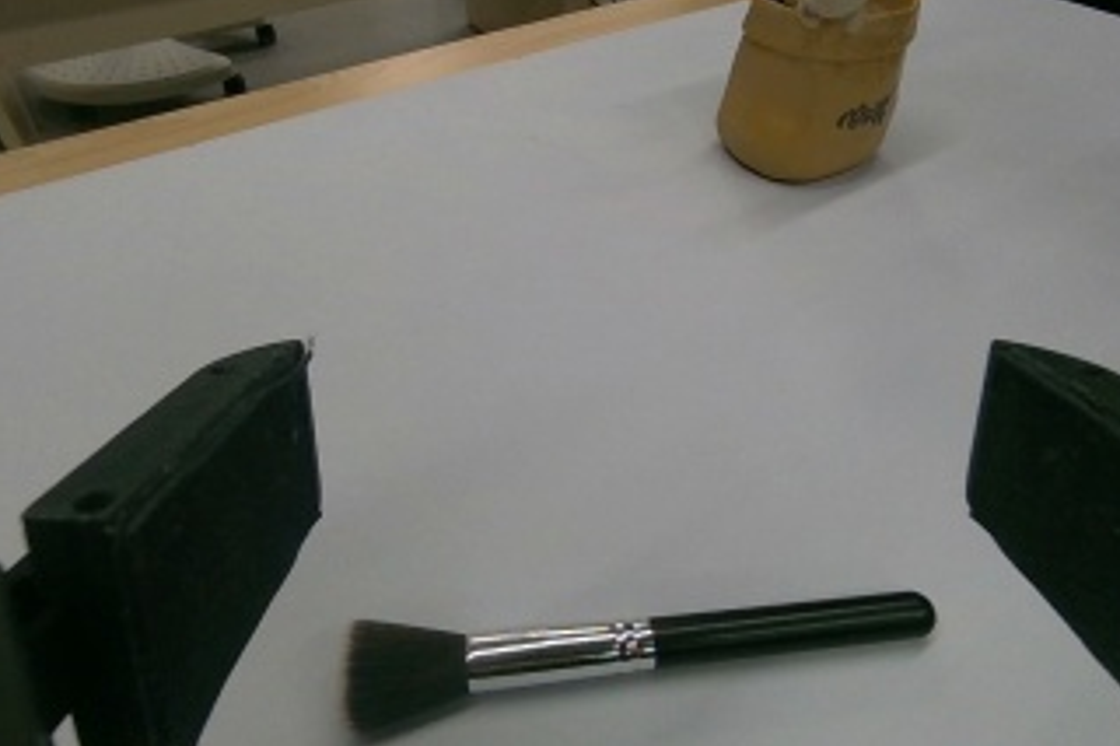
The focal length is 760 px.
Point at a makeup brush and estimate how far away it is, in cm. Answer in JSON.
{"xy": [418, 667], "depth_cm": 18.0}
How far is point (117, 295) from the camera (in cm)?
30.2
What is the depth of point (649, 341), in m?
0.28
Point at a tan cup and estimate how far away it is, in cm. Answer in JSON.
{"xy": [806, 103], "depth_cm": 33.8}
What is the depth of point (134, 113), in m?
1.74
